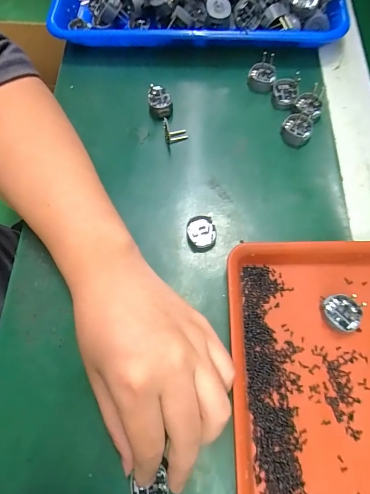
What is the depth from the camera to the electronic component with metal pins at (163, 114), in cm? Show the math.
Edge pixels: (150, 83), (177, 142)
Physical span across the line of sight ≈ 6.7 cm
Span in pixels = √((177 - 150)² + (142 - 83)²) = 65 px
Focal length ≈ 320 px
Depth = focal length · physical span / span in pixels = 320 · 6.7 / 65 = 33.0 cm
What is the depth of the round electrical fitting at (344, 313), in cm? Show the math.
Edge pixels: (321, 311), (363, 311)
Physical span across the line of sight ≈ 3.2 cm
Span in pixels = 363 - 321 = 42 px
Depth = focal length · physical span / span in pixels = 320 · 3.2 / 42 = 24.4 cm
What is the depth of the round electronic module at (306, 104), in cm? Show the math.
Edge pixels: (314, 93), (314, 120)
Physical span across the line of sight ≈ 2.8 cm
Span in pixels = 120 - 93 = 27 px
Depth = focal length · physical span / span in pixels = 320 · 2.8 / 27 = 33.2 cm
